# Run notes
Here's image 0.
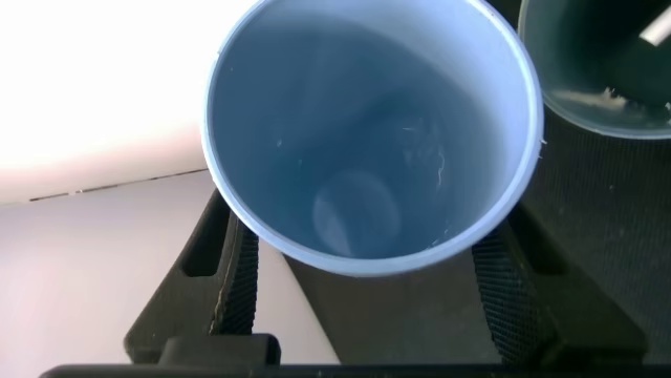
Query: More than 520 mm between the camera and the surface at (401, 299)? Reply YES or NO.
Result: NO
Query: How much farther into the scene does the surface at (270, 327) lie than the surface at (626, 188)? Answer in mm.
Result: Approximately 282 mm.
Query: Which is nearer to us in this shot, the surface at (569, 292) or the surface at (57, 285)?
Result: The surface at (569, 292).
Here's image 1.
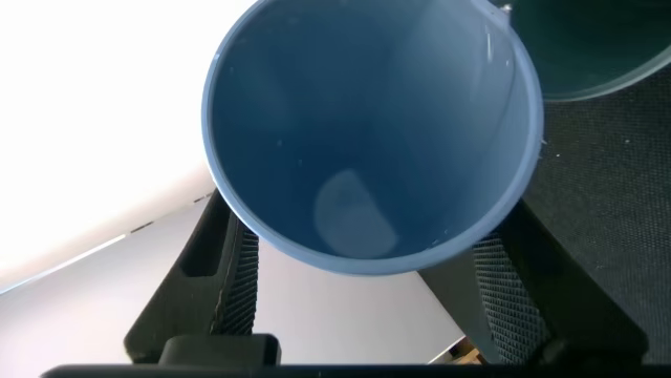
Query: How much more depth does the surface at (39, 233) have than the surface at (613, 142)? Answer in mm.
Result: By about 334 mm.
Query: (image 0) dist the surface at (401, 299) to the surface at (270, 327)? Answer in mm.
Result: 215 mm
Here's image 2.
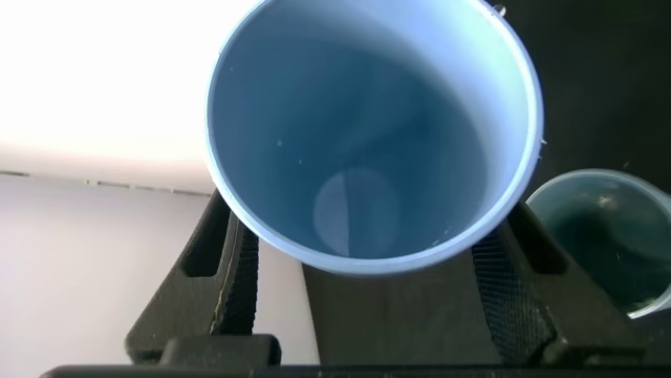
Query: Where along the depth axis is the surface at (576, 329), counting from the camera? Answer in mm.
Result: Looks like 67 mm.
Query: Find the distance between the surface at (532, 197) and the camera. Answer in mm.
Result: Close to 191 mm.
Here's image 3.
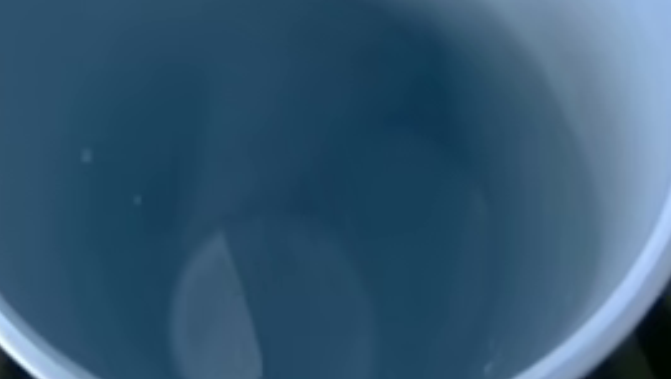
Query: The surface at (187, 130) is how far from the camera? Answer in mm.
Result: The surface at (187, 130) sits about 132 mm away.
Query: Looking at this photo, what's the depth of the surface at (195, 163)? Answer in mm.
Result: Close to 137 mm.
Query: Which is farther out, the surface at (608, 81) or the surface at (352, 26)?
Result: Probably the surface at (352, 26).
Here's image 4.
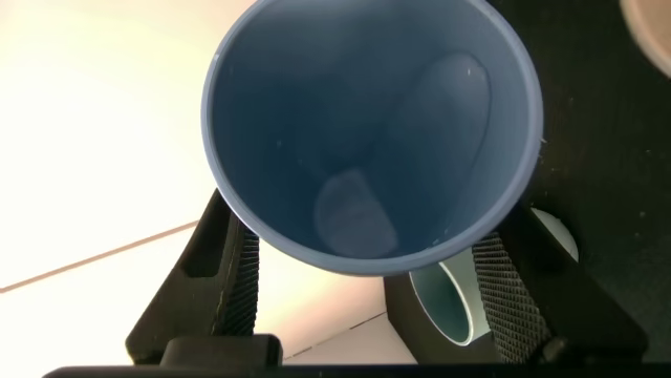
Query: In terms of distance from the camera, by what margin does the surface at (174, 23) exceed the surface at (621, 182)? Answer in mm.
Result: The surface at (174, 23) is farther by 179 mm.
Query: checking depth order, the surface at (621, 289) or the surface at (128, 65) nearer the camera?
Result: That's the surface at (621, 289).
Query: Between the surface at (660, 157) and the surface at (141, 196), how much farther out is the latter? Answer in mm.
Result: The surface at (141, 196) is farther by 295 mm.
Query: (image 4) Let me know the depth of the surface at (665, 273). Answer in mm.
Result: 182 mm from the camera.
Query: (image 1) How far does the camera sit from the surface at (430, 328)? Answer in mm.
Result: Roughly 466 mm from the viewpoint.
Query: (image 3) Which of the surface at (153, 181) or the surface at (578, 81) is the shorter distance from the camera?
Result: The closer one is the surface at (578, 81).
